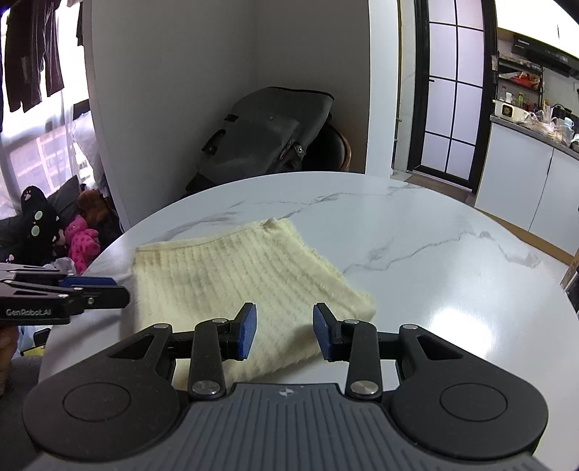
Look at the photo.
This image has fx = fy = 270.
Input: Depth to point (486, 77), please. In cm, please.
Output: 138.6
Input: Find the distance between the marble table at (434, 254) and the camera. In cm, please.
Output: 26.3
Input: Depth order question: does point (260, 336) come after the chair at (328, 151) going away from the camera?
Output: No.
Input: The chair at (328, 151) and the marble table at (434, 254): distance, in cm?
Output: 55.2
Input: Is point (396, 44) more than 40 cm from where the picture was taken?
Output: Yes.
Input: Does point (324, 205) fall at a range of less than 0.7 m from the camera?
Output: Yes.
